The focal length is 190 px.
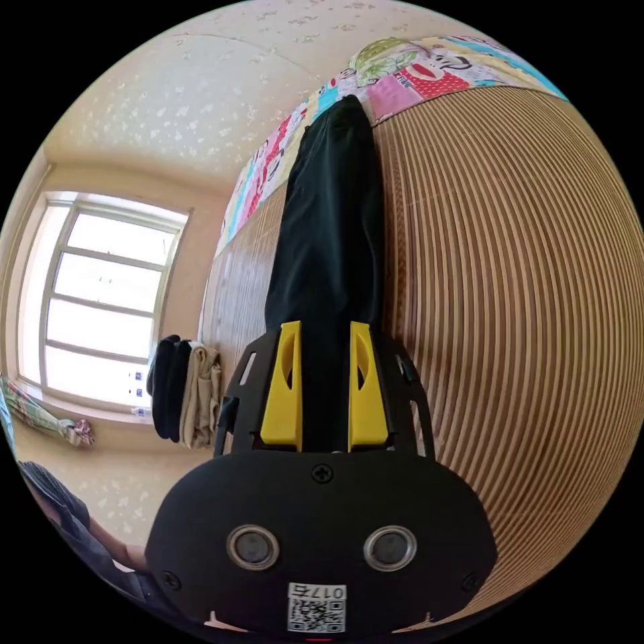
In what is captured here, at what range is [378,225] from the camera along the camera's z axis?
6.49 inches

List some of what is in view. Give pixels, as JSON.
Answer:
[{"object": "mat", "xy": [523, 268]}, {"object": "window", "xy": [100, 301]}, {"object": "black pants", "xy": [329, 201]}]
